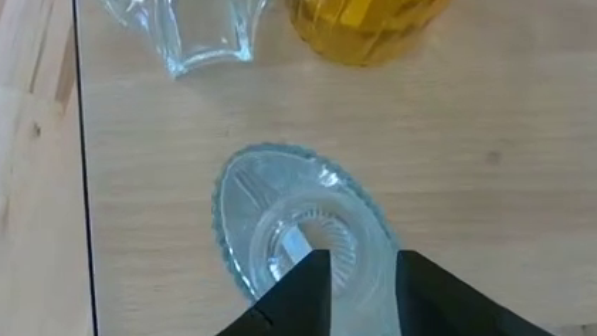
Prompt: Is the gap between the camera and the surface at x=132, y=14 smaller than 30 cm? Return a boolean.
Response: true

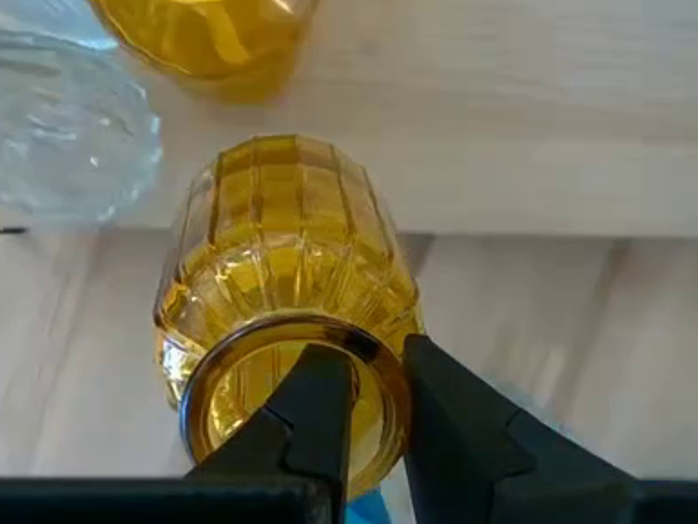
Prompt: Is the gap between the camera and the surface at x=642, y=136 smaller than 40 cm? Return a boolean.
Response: true

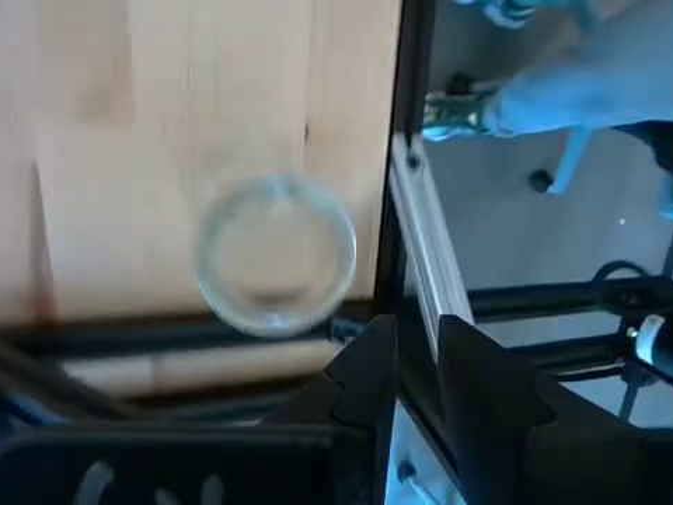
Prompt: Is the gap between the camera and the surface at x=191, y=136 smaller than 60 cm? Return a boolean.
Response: true

